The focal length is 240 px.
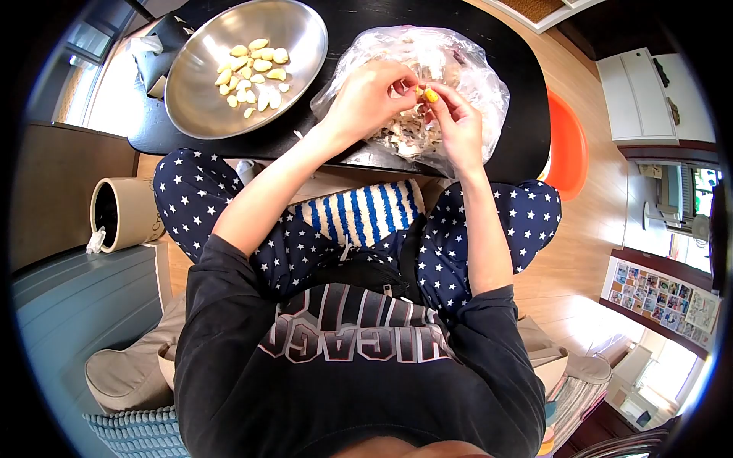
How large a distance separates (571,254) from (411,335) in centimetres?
127.8

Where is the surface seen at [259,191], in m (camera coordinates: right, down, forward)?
(-0.123, -0.051, 0.238)

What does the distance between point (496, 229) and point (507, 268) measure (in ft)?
0.230

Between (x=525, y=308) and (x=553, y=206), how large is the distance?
949 millimetres

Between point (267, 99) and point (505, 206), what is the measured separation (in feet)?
1.362

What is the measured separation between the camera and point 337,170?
0.754m

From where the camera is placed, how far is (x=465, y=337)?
289 mm

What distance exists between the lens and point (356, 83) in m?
0.201

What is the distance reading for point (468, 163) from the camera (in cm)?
25.5

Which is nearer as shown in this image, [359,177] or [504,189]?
[504,189]

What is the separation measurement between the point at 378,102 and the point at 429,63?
15.0cm

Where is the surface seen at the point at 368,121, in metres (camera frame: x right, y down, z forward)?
(0.000, -0.123, 0.227)

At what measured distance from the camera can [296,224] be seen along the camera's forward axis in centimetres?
40.0

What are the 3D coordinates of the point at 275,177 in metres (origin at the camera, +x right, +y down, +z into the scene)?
(-0.103, -0.067, 0.237)

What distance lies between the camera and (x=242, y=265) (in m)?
0.261

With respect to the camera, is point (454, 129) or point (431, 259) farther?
point (431, 259)

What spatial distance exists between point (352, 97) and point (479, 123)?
6.06 inches

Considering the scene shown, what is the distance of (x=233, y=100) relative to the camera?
0.935ft

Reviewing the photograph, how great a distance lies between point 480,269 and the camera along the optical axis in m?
0.323

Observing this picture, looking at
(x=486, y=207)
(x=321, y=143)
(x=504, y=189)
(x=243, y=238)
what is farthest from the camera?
(x=504, y=189)

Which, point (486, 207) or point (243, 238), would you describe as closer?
point (243, 238)

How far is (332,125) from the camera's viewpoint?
225 millimetres

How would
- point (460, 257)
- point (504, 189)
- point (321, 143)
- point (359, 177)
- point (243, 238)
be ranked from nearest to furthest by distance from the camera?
point (321, 143)
point (243, 238)
point (504, 189)
point (460, 257)
point (359, 177)
